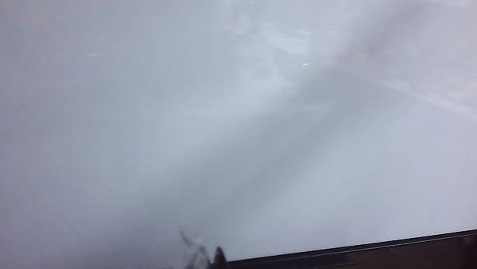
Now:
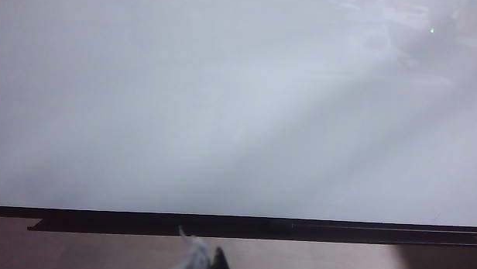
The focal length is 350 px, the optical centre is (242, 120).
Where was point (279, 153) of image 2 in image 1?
[155, 210]
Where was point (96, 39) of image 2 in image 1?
out of view
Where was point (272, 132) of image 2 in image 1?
[146, 190]
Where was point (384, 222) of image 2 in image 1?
[262, 256]
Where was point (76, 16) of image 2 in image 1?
out of view
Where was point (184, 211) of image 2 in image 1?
out of view
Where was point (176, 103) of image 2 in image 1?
[36, 175]
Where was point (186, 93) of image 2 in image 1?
[46, 163]
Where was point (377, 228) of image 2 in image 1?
[256, 263]
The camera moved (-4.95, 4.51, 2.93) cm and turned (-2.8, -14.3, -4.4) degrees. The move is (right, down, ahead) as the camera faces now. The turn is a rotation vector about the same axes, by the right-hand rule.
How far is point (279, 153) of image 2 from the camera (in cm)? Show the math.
Same point in image 1: (155, 210)
Lens distortion: small
Corrected for the turn = (155, 210) rotated by (2.8, 14.3, 4.4) degrees = (239, 186)
Parallax in x = 239 - 279 = -40 px
Pixels from centre = 239 - 242 = -3 px
Depth = (focal length × move right - pixels from centre × move ahead) / parallax = (350 × (-4.95) - (-3) × 2.93) / (-40) = (-1732.5 - (-8.79)) / (-40) = -1723.71 / (-40) = 43.1 cm
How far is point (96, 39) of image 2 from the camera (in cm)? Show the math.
Same point in image 1: out of view, so can't triangulate
Estimated depth ≈ 37.1 cm
